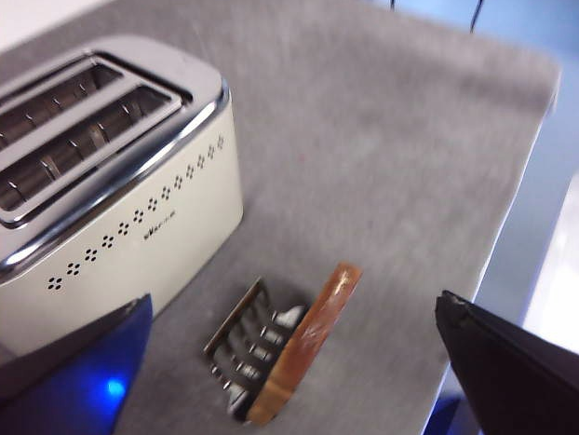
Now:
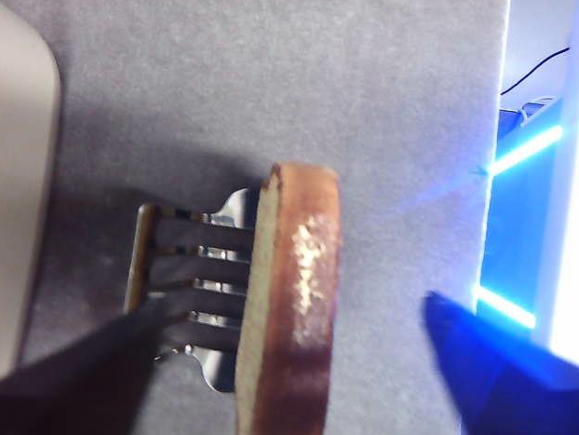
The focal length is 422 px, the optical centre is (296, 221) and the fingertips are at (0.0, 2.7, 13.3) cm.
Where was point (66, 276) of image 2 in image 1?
[183, 311]
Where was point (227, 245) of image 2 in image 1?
[279, 332]
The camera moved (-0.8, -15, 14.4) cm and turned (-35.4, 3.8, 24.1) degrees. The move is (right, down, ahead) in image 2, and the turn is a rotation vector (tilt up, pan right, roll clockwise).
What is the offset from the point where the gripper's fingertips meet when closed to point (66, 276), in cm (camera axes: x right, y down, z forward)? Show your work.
Match in image 1: (183, 311)
Lens distortion: small
Corrected for the turn = (183, 311) rotated by (35.4, -3.8, -24.1) degrees = (141, 96)
Disparity in y = 96 - 276 = -180 px
Pixels from centre = 96 - 221 = -125 px
Depth = (focal length × move down - pixels from centre × move ahead) / disparity = (422 × (-15) - (-125) × 14.4) / (-180) = (-6330 - (-1800)) / (-180) = -4530 / (-180) = 25.2 cm
Right of the camera = (x - centre x) × depth / focal length = (66 - 296) × 25.2 / 422 = -13.7 cm
Down from the camera = (y - centre y) × depth / focal length = (276 - 221) × 25.2 / 422 = 3.3 cm
Offset = (right, down, depth) - fingertips = (-13.7, 3.3, 25.2) - (0.0, 2.7, 13.3) = (-13.7, 0.6, 11.9) cm
Between the fingers? no
